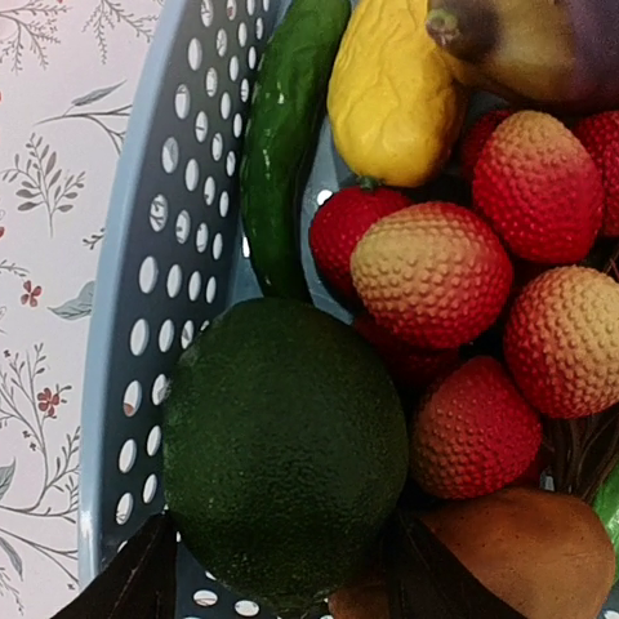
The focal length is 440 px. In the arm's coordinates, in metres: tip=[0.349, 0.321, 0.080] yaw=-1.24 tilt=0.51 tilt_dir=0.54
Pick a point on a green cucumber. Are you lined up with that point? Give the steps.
Green cucumber: at (288, 108)
Where the gripper would land: (279, 531)
Gap right in the picture ≈ 0.001 m
Gap up in the picture ≈ 0.120 m
Picture right, in the arm's axes = (cos(yaw), sin(yaw)) = (cos(-1.24), sin(-1.24)) = (0.325, -0.946)
Picture up, in the arm's axes = (-sin(yaw), cos(yaw)) = (0.946, 0.325)
Move = gap right × picture right + gap up × picture up = 0.001 × (0.325, -0.946) + 0.120 × (0.946, 0.325) = (0.114, 0.038) m
Goal = tip + move = (0.349, 0.321) + (0.114, 0.038) = (0.463, 0.359) m
Length of the move = √(0.114² + 0.038²) = 0.120 m
Lined up (within 0.02 m)? 0.120 ≥ 0.02, so no
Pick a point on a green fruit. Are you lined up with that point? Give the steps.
Green fruit: at (285, 428)
Where the gripper would land: (279, 531)
Gap right in the picture ≈ 0.002 m
Gap up in the picture ≈ 0.028 m
Picture right, in the arm's axes = (cos(yaw), sin(yaw)) = (cos(-1.24), sin(-1.24)) = (0.325, -0.946)
Picture up, in the arm's axes = (-sin(yaw), cos(yaw)) = (0.946, 0.325)
Move = gap right × picture right + gap up × picture up = 0.002 × (0.325, -0.946) + 0.028 × (0.946, 0.325) = (0.027, 0.007) m
Goal = tip + move = (0.349, 0.321) + (0.027, 0.007) = (0.376, 0.328) m
Length of the move = √(0.027² + 0.007²) = 0.028 m
Lined up (within 0.02 m)? 0.028 ≥ 0.02, so no
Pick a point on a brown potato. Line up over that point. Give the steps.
Brown potato: at (537, 547)
Where the gripper would land: (279, 531)
Gap right in the picture ≈ 0.063 m
Gap up in the picture ≈ -0.009 m
Picture right, in the arm's axes = (cos(yaw), sin(yaw)) = (cos(-1.24), sin(-1.24)) = (0.325, -0.946)
Picture up, in the arm's axes = (-sin(yaw), cos(yaw)) = (0.946, 0.325)
Move = gap right × picture right + gap up × picture up = 0.063 × (0.325, -0.946) + (-0.009) × (0.946, 0.325) = (0.012, -0.063) m
Goal = tip + move = (0.349, 0.321) + (0.012, -0.063) = (0.361, 0.258) m
Length of the move = √(0.012² + (-0.063)²) = 0.064 m
Lined up before moving (within 0.02 m)? 0.064 ≥ 0.02, so no
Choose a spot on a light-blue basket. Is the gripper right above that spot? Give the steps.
Light-blue basket: at (173, 270)
Where the gripper would land: (279, 531)
Gap right in the picture ≈ -0.028 m
Gap up in the picture ≈ 0.063 m
Picture right, in the arm's axes = (cos(yaw), sin(yaw)) = (cos(-1.24), sin(-1.24)) = (0.325, -0.946)
Picture up, in the arm's axes = (-sin(yaw), cos(yaw)) = (0.946, 0.325)
Move = gap right × picture right + gap up × picture up = -0.028 × (0.325, -0.946) + 0.063 × (0.946, 0.325) = (0.050, 0.047) m
Goal = tip + move = (0.349, 0.321) + (0.050, 0.047) = (0.399, 0.368) m
Length of the move = √(0.050² + 0.047²) = 0.069 m
Lined up (within 0.02 m)? 0.069 ≥ 0.02, so no
